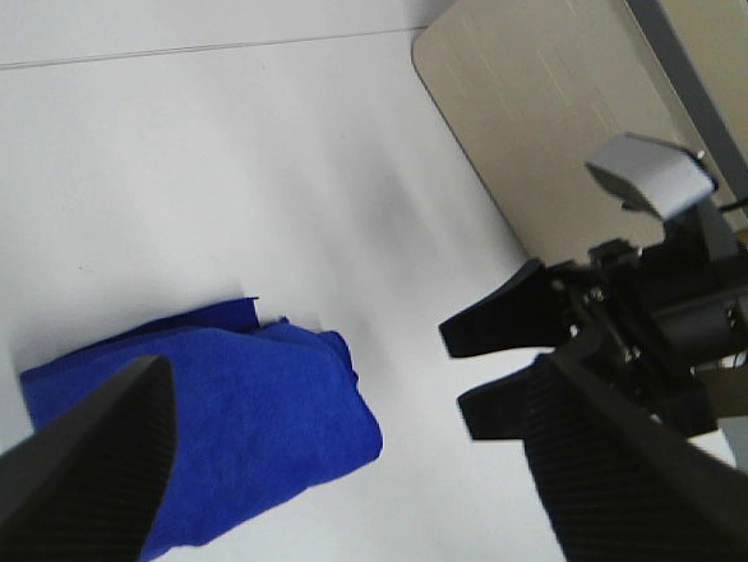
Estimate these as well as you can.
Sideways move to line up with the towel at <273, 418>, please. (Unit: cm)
4.0 centimeters to the left

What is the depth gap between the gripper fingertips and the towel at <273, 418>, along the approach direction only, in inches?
about 7.5 inches

